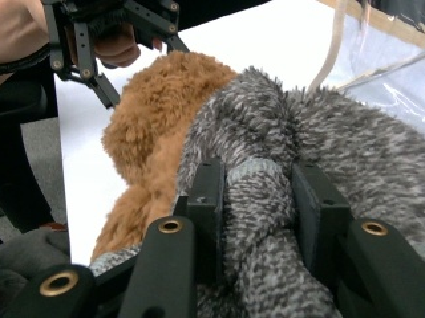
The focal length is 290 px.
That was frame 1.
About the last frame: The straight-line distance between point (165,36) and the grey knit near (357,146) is 19.6 cm.
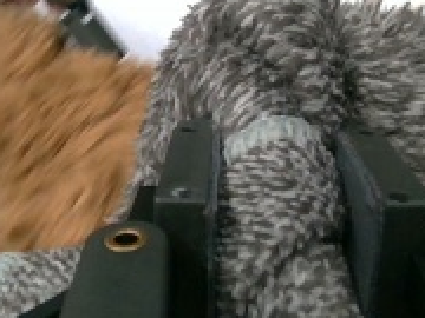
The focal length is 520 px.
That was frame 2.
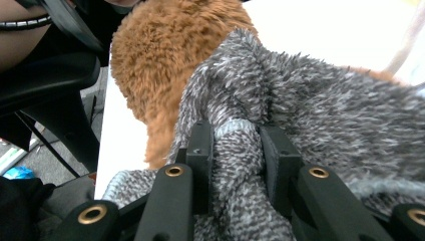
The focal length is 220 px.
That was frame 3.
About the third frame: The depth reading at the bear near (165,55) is 16.4 cm.
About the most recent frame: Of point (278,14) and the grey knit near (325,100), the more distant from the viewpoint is point (278,14).
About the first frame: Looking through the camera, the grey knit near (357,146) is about 11.2 cm away.
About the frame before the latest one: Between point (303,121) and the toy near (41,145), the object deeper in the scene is the toy near (41,145).
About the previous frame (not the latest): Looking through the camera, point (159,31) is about 35.8 cm away.
